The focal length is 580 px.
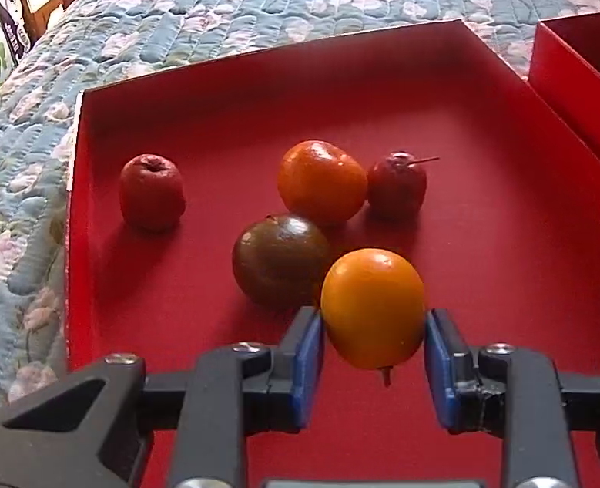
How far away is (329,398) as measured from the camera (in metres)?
0.215

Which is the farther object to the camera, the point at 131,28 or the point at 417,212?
the point at 131,28

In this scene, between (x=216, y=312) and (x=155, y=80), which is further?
(x=155, y=80)

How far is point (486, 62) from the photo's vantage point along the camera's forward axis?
317 mm

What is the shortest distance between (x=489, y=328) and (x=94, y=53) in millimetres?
341

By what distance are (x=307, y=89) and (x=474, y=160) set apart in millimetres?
112

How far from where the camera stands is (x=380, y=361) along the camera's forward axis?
0.479 ft

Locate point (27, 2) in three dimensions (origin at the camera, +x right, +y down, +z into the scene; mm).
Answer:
(-798, -653, 1406)

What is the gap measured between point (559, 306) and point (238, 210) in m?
0.156

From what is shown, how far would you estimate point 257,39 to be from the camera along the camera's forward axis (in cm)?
39.3

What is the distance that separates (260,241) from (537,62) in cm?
18.1

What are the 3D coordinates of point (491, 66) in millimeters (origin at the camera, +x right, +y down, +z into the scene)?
(111, -103, 313)

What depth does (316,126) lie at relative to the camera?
31.9cm

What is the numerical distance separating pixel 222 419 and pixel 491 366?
2.22 inches

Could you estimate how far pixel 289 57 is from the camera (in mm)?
330

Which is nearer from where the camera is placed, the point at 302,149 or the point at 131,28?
the point at 302,149

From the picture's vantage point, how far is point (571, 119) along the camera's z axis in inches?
10.44

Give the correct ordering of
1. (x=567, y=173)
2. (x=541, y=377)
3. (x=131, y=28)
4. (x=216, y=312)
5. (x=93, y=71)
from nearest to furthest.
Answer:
1. (x=541, y=377)
2. (x=216, y=312)
3. (x=567, y=173)
4. (x=93, y=71)
5. (x=131, y=28)

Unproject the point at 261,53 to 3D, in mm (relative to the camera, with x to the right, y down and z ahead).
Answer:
(-24, -110, 325)

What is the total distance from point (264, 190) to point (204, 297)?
2.70 inches

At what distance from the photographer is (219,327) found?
0.239 metres

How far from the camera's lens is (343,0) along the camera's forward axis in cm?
42.7

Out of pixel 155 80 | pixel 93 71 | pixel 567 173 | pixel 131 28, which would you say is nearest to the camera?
pixel 567 173
